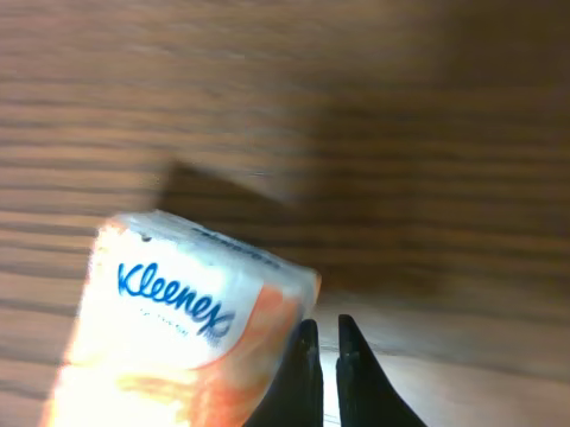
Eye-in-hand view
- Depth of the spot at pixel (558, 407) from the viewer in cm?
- 10.4 cm
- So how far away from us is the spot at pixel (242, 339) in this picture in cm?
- 8.7 cm
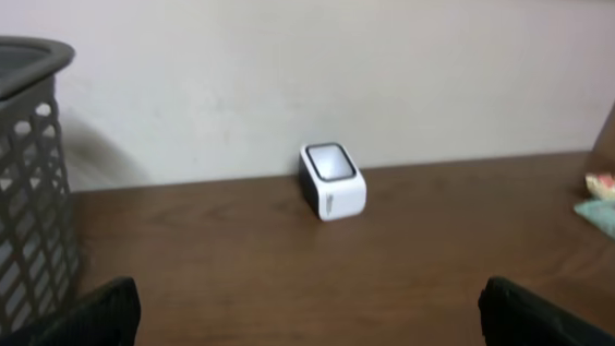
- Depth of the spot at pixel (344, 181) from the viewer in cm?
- 57.6 cm
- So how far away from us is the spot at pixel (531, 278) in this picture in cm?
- 51.3 cm
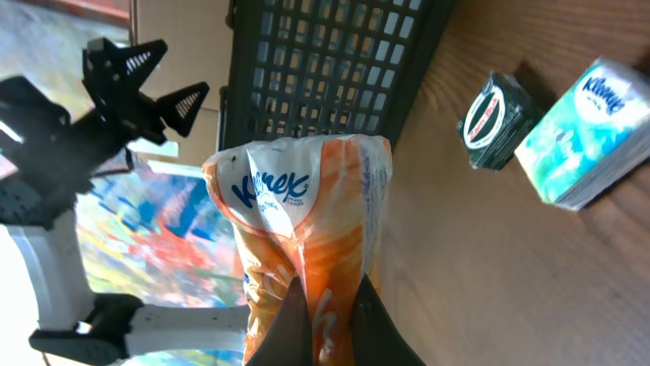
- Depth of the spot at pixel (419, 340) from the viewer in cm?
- 36.1 cm
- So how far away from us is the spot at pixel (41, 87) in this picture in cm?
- 88.0 cm
